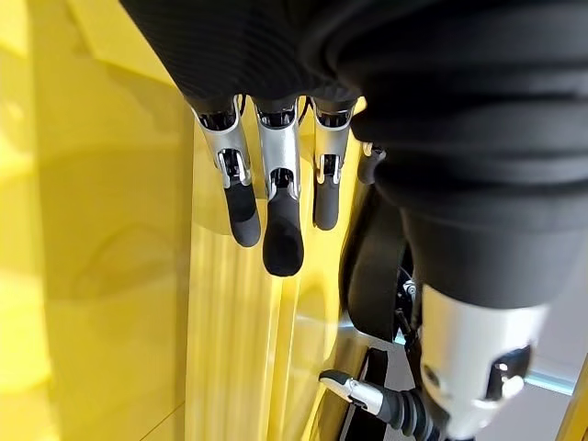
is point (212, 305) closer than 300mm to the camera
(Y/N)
Y

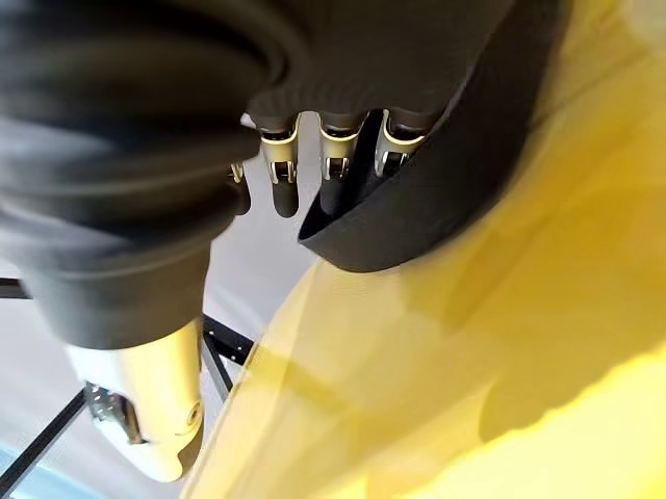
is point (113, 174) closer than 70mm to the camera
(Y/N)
Y

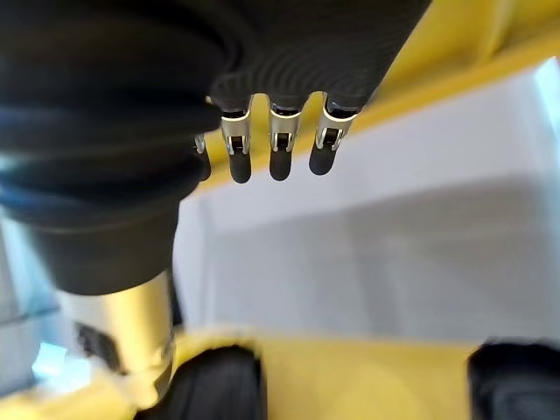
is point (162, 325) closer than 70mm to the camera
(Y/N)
N

